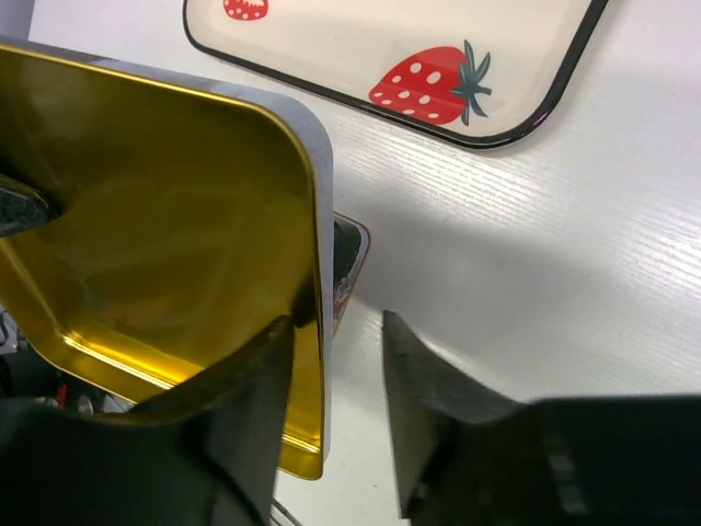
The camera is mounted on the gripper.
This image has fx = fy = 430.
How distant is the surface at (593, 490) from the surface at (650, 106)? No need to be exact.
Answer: 27 cm
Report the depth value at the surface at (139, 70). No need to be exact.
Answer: 12 cm
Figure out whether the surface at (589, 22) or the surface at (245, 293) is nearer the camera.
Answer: the surface at (245, 293)
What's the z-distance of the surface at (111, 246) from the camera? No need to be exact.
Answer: 18 cm
